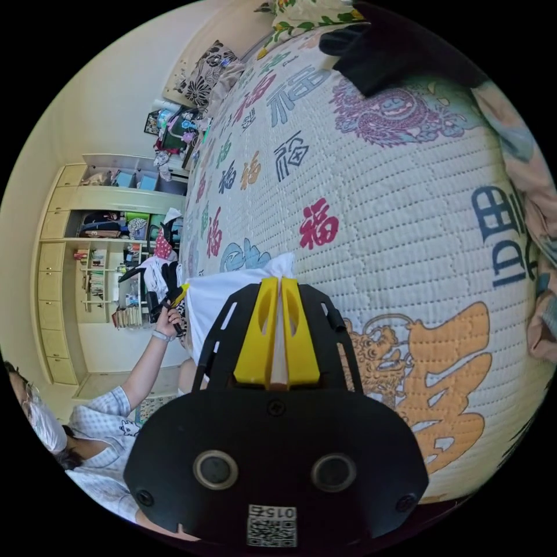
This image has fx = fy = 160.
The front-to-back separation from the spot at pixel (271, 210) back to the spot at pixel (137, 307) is 1541 millimetres.
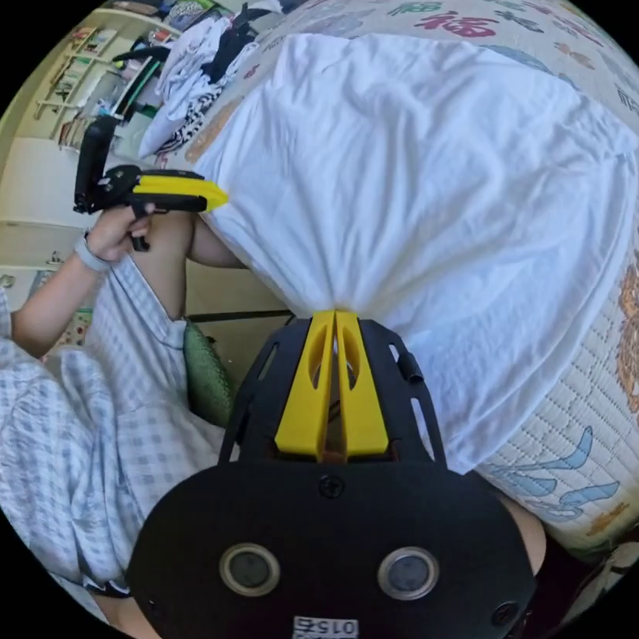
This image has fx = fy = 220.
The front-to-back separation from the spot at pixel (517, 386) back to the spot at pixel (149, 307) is 178 millimetres.
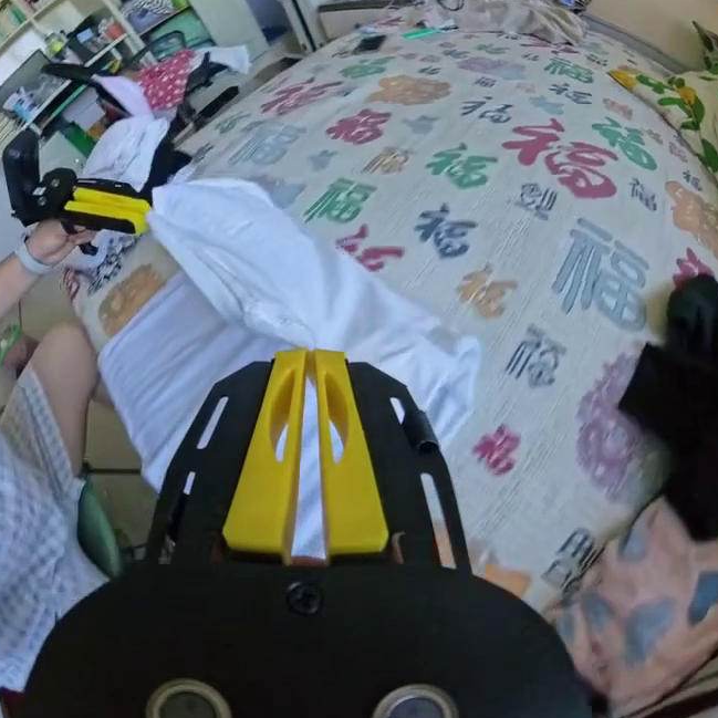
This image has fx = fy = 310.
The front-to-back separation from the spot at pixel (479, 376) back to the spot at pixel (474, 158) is 101 millimetres.
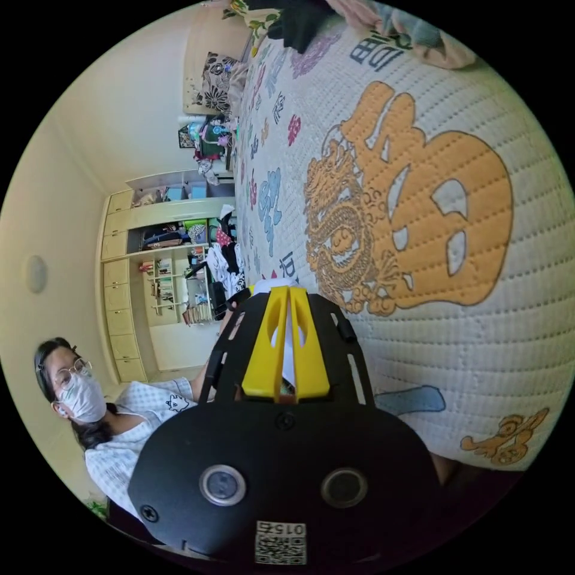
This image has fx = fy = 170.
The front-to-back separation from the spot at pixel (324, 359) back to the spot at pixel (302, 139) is 85 millimetres.
